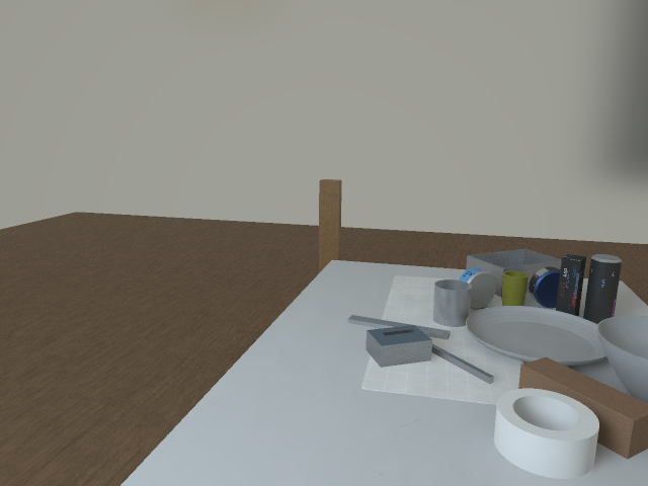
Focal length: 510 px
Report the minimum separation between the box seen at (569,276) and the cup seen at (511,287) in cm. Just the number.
7
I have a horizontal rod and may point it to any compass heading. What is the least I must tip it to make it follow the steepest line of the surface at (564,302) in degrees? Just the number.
90
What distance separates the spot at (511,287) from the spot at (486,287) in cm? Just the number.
5
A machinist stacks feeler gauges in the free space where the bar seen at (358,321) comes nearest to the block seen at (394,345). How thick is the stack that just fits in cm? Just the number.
4
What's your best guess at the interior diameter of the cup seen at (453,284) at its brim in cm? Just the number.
7
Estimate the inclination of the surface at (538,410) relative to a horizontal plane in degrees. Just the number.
90
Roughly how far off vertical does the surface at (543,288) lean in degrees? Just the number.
1
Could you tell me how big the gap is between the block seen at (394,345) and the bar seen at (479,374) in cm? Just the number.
1
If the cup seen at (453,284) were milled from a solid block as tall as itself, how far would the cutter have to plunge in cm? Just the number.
7
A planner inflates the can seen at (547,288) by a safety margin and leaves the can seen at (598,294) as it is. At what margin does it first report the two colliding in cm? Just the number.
5
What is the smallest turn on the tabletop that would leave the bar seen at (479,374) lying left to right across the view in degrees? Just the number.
59
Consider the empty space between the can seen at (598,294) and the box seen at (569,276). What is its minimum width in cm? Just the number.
1
